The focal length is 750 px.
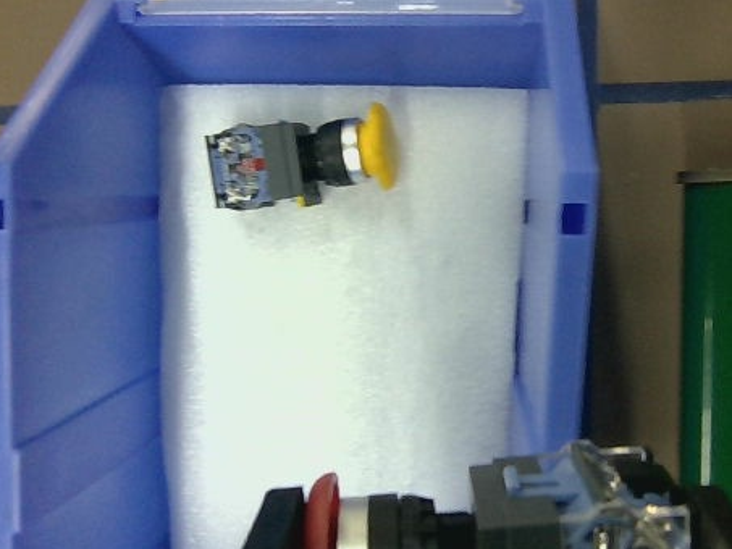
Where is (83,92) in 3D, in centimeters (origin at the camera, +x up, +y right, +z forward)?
(7.1, -11.0, 30.0)

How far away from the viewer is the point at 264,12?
1.027ft

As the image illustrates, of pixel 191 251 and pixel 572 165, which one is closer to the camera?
pixel 572 165

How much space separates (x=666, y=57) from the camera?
354mm

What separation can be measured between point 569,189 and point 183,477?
24.0 centimetres

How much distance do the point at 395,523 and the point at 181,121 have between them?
10.40 inches

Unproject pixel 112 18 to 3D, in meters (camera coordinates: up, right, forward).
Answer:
(0.106, -0.105, 0.317)

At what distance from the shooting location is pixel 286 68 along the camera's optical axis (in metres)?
0.343

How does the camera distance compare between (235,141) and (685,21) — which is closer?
(235,141)

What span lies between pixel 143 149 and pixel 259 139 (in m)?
0.061

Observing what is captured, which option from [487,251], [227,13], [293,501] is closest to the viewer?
[293,501]

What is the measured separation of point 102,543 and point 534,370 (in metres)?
0.194

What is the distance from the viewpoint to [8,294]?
263 mm

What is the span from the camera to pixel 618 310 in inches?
14.56

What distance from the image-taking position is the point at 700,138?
0.355m

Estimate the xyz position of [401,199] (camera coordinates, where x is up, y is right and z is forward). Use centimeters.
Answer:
(3.5, 1.7, 34.8)

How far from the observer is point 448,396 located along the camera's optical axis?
0.352 meters

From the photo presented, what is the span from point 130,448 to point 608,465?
0.252 meters

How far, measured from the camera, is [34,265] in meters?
0.276

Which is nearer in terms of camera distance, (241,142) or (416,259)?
(241,142)

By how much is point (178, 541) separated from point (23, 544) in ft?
0.351

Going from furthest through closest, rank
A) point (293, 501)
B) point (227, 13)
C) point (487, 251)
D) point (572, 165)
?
point (487, 251), point (227, 13), point (572, 165), point (293, 501)

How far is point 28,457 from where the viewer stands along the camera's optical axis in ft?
0.902
